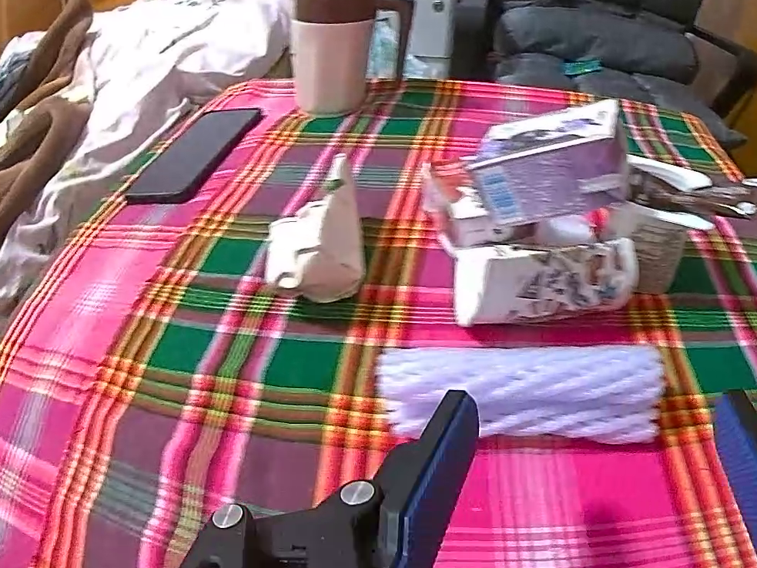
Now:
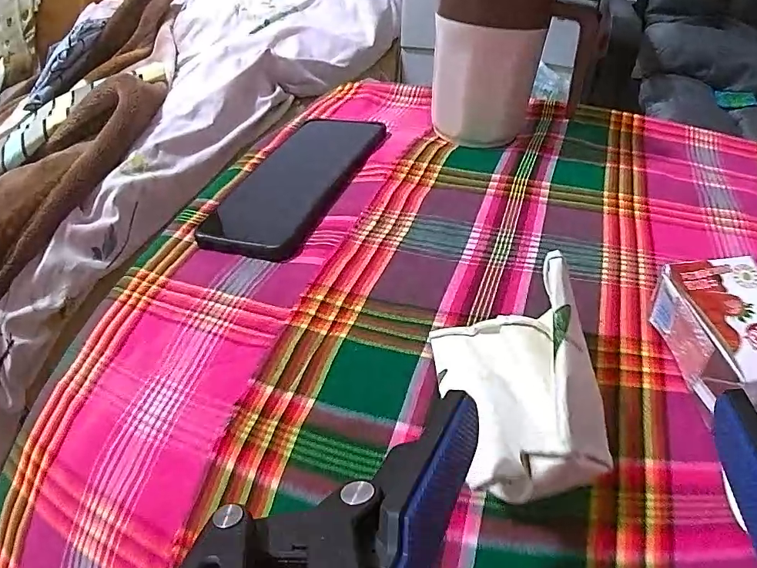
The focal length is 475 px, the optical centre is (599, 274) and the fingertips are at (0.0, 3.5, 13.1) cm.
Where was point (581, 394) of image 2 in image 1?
[339, 222]
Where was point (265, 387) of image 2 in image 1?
[166, 269]
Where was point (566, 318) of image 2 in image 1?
[336, 185]
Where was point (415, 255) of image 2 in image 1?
[272, 186]
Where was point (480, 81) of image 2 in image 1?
[325, 68]
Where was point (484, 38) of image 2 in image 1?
[325, 34]
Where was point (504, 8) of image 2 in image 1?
[340, 8]
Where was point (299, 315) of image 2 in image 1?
[192, 228]
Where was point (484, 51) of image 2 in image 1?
[326, 44]
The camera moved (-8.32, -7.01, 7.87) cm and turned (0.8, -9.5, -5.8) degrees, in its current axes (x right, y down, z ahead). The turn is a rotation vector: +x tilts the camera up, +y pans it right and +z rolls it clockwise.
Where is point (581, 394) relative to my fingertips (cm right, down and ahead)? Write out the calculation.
Match in image 1: (339, 222)
Lens distortion: too large to triangulate
Estimated depth ~ 14.6 cm
Right of the camera = (x - centre x) * depth / focal length = (581 - 599) * 14.6 / 475 = -0.6 cm
Down from the camera = (y - centre y) * depth / focal length = (394 - 274) * 14.6 / 475 = 3.7 cm
From the fingertips = (right, down, depth) - fingertips = (-0.6, 3.7, 14.6) - (0.0, 3.5, 13.1) = (-0.6, 0.2, 1.5) cm
Between the fingers? maybe
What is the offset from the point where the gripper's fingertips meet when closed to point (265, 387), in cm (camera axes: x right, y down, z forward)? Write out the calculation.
Match in image 1: (166, 269)
Lens distortion: too large to triangulate
Estimated depth ~ 15.5 cm
Right of the camera ~ -13.7 cm
Down from the camera ~ 4.6 cm
From the fingertips = (right, down, depth) - fingertips = (-13.7, 4.6, 15.5) - (0.0, 3.5, 13.1) = (-13.7, 1.1, 2.4) cm
Between the fingers? no
